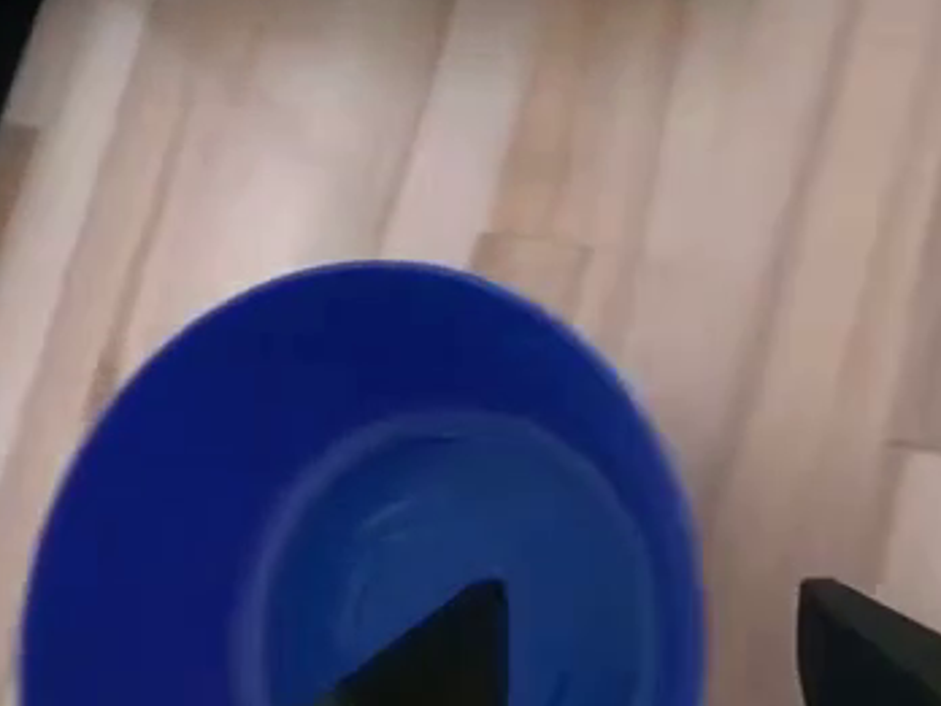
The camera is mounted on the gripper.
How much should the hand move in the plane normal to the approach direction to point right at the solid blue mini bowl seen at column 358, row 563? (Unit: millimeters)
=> 57 to the left, then 25 down
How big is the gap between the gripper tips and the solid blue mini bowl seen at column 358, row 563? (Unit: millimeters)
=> 94
